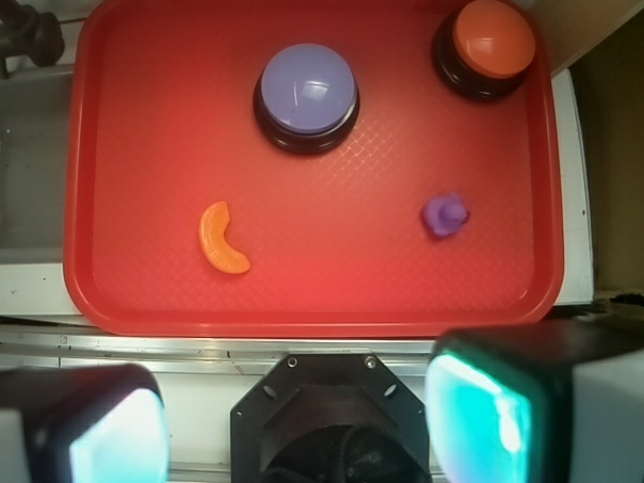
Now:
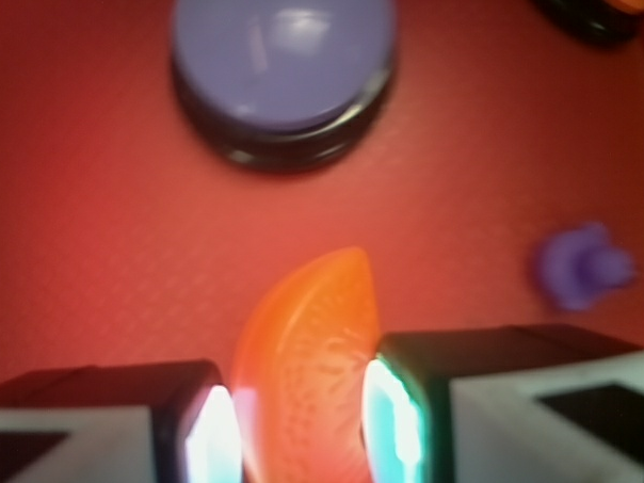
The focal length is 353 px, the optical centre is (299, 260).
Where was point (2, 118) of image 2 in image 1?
[160, 109]
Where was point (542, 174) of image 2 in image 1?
[431, 168]
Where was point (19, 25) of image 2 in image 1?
[171, 60]
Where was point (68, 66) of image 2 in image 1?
[199, 89]
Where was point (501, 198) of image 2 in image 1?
[408, 178]
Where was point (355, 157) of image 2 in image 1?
[337, 150]
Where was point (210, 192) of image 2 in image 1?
[265, 159]
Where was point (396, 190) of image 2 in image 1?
[355, 168]
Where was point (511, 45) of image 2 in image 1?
[424, 101]
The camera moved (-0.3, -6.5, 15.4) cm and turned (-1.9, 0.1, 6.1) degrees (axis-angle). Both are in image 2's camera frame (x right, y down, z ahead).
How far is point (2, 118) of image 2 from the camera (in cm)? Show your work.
Match in image 1: (160, 109)
Lens distortion: too large to triangulate
Depth ≈ 14.6 cm
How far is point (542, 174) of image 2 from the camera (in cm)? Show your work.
Match in image 1: (431, 168)
Lens distortion: too large to triangulate
Depth ≈ 15.3 cm
